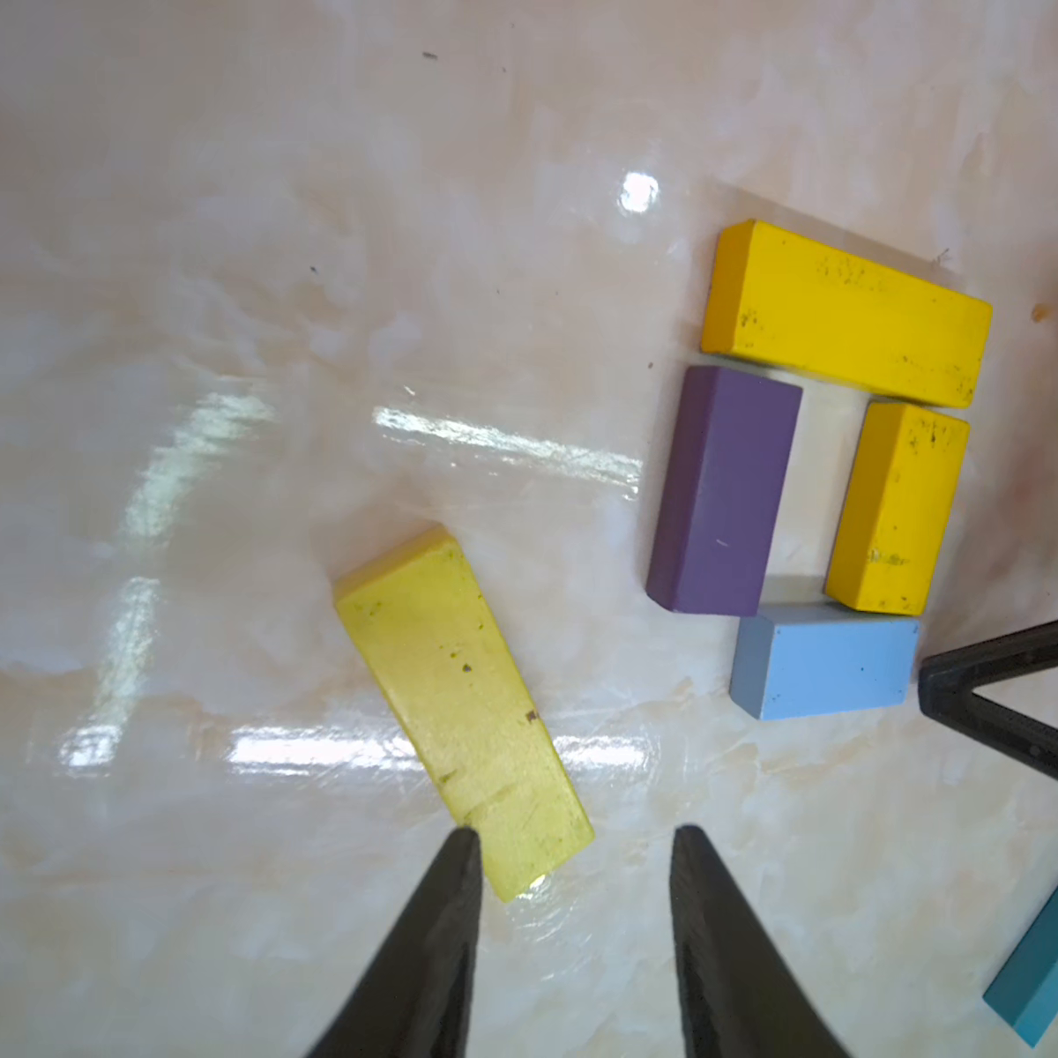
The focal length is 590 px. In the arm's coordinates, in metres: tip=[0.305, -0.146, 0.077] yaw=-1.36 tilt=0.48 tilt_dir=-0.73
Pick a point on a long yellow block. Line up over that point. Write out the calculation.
Long yellow block: at (417, 619)
Spot straight below the gripper: (500, 704)
Error right in the picture ≈ -0.018 m
Error up in the picture ≈ 0.022 m
Picture right, in the arm's axes = (cos(yaw), sin(yaw)) = (cos(-1.36), sin(-1.36)) = (0.209, -0.978)
Picture up, in the arm's axes = (-sin(yaw), cos(yaw)) = (0.978, 0.209)
Move = error right × picture right + error up × picture up = -0.018 × (0.209, -0.978) + 0.022 × (0.978, 0.209) = (0.018, 0.022) m
New position = tip + move = (0.305, -0.146) + (0.018, 0.022) = (0.323, -0.124) m
Distance to move = √(0.018² + 0.022²) = 0.028 m
Lined up before the move (within 0.02 m)? 0.028 ≥ 0.02, so no
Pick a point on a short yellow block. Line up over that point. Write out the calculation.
Short yellow block: at (911, 450)
Spot straight below the gripper: (500, 704)
Error right in the picture ≈ 0.126 m
Error up in the picture ≈ 0.052 m
Picture right, in the arm's axes = (cos(yaw), sin(yaw)) = (cos(-1.36), sin(-1.36)) = (0.209, -0.978)
Picture up, in the arm's axes = (-sin(yaw), cos(yaw)) = (0.978, 0.209)
Move = error right × picture right + error up × picture up = 0.126 × (0.209, -0.978) + 0.052 × (0.978, 0.209) = (0.077, -0.112) m
New position = tip + move = (0.305, -0.146) + (0.077, -0.112) = (0.382, -0.258) m
Distance to move = √(0.077² + (-0.112)²) = 0.136 m
Lined up before the move (within 0.02 m)? 0.136 ≥ 0.02, so no
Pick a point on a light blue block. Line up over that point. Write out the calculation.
Light blue block: at (823, 659)
Spot straight below the gripper: (500, 704)
Error right in the picture ≈ 0.097 m
Error up in the picture ≈ -0.005 m (as if seen from straight overhead; perspective puts the point's pixel above the landing spot)
Picture right, in the arm's axes = (cos(yaw), sin(yaw)) = (cos(-1.36), sin(-1.36)) = (0.209, -0.978)
Picture up, in the arm's axes = (-sin(yaw), cos(yaw)) = (0.978, 0.209)
Move = error right × picture right + error up × picture up = 0.097 × (0.209, -0.978) + (-0.005) × (0.978, 0.209) = (0.015, -0.096) m
New position = tip + move = (0.305, -0.146) + (0.015, -0.096) = (0.320, -0.242) m
Distance to move = √(0.015² + (-0.096)²) = 0.097 m
Lined up before the move (within 0.02 m)? 0.097 ≥ 0.02, so no
